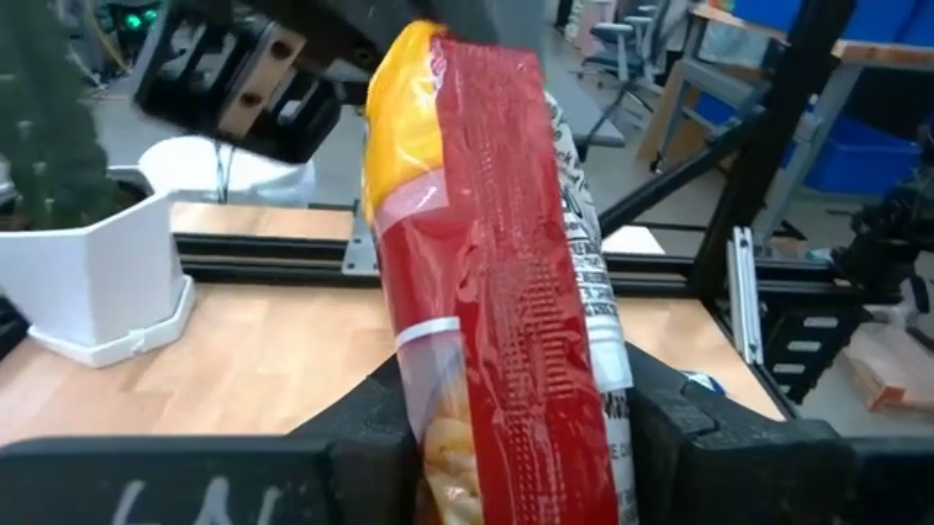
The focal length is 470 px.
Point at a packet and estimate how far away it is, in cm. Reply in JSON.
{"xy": [464, 197], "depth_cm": 6.8}
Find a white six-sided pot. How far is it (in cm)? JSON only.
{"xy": [95, 285], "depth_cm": 37.7}
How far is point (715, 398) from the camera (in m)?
0.07
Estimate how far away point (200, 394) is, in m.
0.41
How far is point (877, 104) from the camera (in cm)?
189.6
